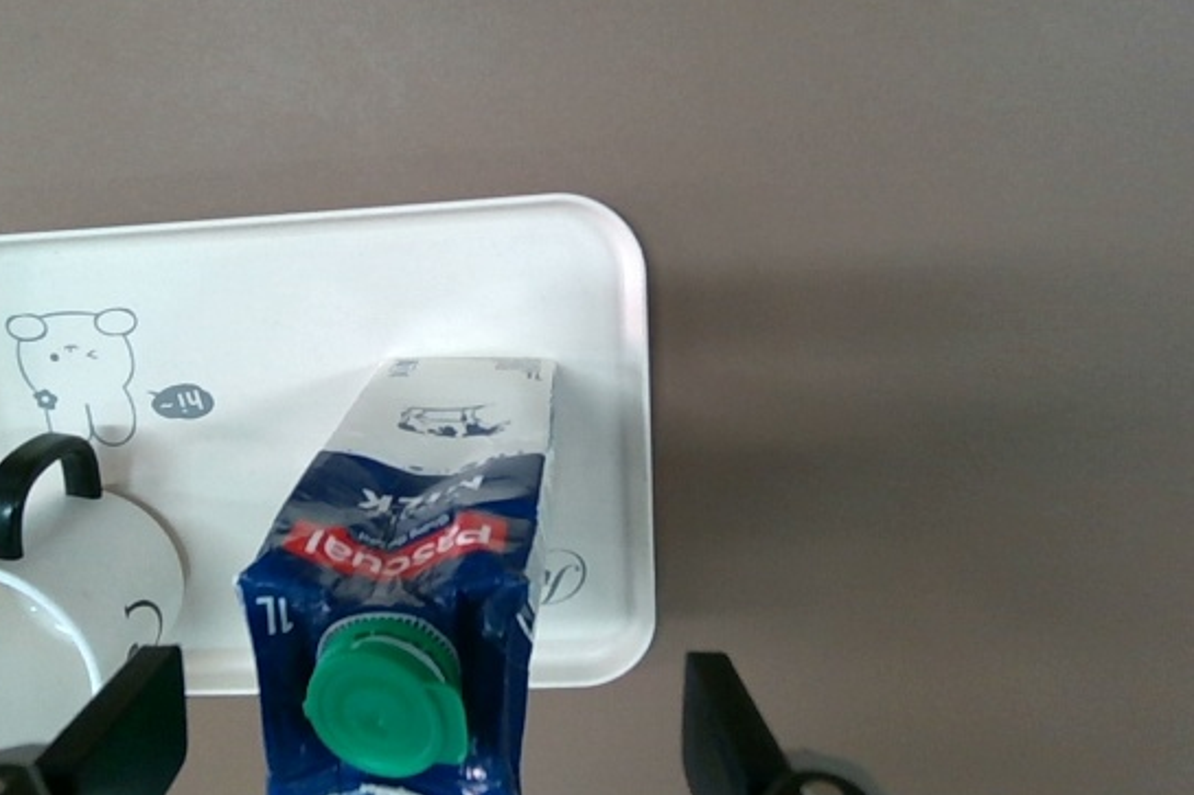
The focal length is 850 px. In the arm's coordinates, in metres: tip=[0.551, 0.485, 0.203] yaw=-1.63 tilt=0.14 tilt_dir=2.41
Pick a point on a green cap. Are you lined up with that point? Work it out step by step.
Green cap: pixel (384, 706)
Going straight down, the gripper lands at: (450, 641)
Gap right in the picture ≈ -0.012 m
Gap up in the picture ≈ -0.011 m
Picture right, in the arm's axes = (cos(yaw), sin(yaw)) = (cos(-1.63), sin(-1.63)) = (-0.059, -0.998)
Picture up, in the arm's axes = (-sin(yaw), cos(yaw)) = (0.998, -0.059)
Move = gap right × picture right + gap up × picture up = -0.012 × (-0.059, -0.998) + (-0.011) × (0.998, -0.059) = (-0.010, 0.013) m
Target = tip + move = (0.551, 0.485) + (-0.010, 0.013) = (0.541, 0.498) m
Distance to move = √((-0.010)² + 0.013²) = 0.016 m
Lined up (within 0.02 m)? 0.016 < 0.02, so yes
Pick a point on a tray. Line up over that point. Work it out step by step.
Tray: pixel (213, 349)
Going straight down, the gripper lands at: (450, 641)
Gap right in the picture ≈ -0.127 m
Gap up in the picture ≈ 0.021 m
Picture right, in the arm's axes = (cos(yaw), sin(yaw)) = (cos(-1.63), sin(-1.63)) = (-0.059, -0.998)
Picture up, in the arm's axes = (-sin(yaw), cos(yaw)) = (0.998, -0.059)
Move = gap right × picture right + gap up × picture up = -0.127 × (-0.059, -0.998) + 0.021 × (0.998, -0.059) = (0.028, 0.126) m
Target = tip + move = (0.551, 0.485) + (0.028, 0.126) = (0.579, 0.611) m
Distance to move = √(0.028² + 0.126²) = 0.129 m
Lined up already (within 0.02 m)? 0.129 ≥ 0.02, so no
